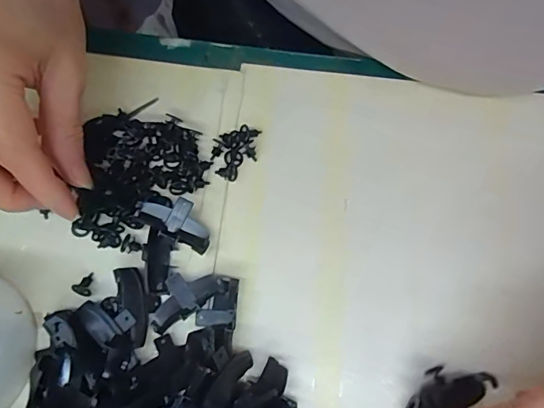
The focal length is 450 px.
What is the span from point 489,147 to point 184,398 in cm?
21.9

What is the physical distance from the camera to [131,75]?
0.885ft

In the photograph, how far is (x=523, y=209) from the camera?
0.864 ft

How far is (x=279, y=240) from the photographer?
247mm

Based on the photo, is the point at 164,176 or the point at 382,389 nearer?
the point at 382,389

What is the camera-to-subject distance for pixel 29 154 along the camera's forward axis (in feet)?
0.62

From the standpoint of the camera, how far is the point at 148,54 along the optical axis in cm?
27.6

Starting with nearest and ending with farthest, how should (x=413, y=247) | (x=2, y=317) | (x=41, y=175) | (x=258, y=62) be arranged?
(x=41, y=175) → (x=2, y=317) → (x=413, y=247) → (x=258, y=62)

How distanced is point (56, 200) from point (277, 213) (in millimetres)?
114

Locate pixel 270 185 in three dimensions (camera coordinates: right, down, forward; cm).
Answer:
(-0.1, -1.1, 25.6)

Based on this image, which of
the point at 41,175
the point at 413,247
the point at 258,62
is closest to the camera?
the point at 41,175

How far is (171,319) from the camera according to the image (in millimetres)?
232

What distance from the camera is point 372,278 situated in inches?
9.70

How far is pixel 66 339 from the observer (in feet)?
0.68

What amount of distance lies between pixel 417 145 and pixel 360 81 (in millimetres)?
52

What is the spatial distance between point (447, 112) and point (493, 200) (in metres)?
0.06

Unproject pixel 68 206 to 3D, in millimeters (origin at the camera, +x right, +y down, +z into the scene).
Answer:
(-100, 1, 216)

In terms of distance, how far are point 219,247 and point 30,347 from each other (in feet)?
0.36

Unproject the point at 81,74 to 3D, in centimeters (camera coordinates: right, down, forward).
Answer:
(-9.3, -6.3, 21.4)

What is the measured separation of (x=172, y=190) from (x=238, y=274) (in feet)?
0.20

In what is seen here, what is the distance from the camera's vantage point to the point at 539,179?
269 millimetres

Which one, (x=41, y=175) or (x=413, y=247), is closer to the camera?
(x=41, y=175)

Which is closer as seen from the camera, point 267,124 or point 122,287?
point 122,287
